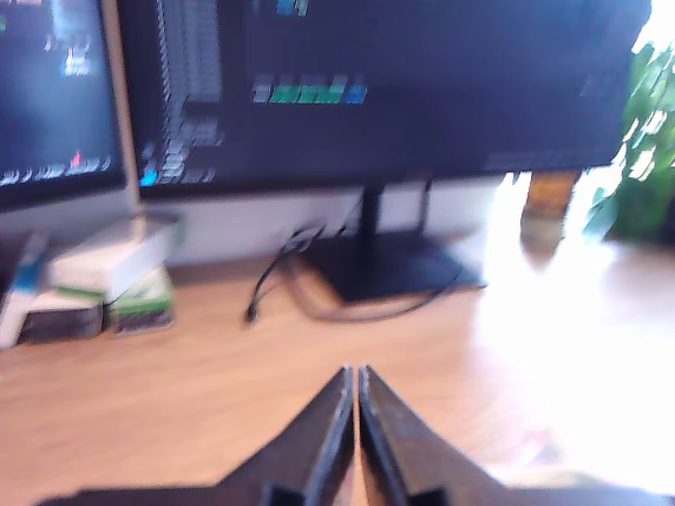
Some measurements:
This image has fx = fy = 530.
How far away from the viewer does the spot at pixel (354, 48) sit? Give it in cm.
49.8 centimetres.
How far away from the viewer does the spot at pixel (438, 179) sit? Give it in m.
0.581 metres.
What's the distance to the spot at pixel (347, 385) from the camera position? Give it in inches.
4.7 inches.
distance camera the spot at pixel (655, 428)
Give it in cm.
35.5 centimetres.
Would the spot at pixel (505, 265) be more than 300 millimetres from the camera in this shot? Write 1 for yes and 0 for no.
1
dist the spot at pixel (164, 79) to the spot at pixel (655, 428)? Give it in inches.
17.6 inches.
